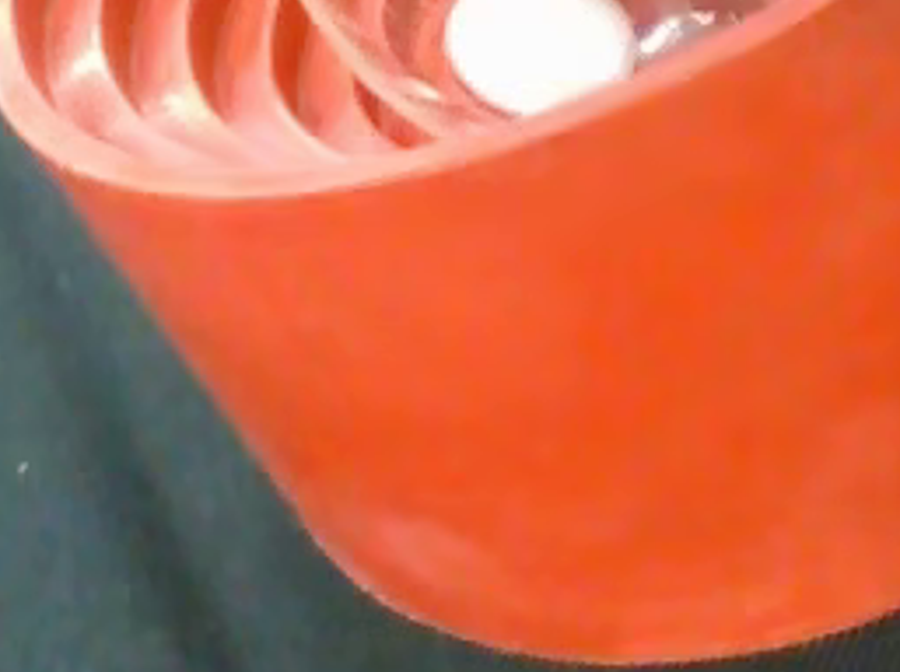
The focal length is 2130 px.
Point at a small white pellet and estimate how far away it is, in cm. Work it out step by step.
Location: (541, 36)
Edges: (452, 67), (619, 4)
Span in pixels = √((619 − 452)² + (67 − 4)²) = 178 px
Physical span ≈ 1.3 cm
Depth = focal length × physical span ÷ span in pixels = 2130 × 1.3 ÷ 178 = 15.6 cm
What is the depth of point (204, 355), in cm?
15.5
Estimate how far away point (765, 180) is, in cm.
12.3
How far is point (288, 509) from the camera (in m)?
0.185
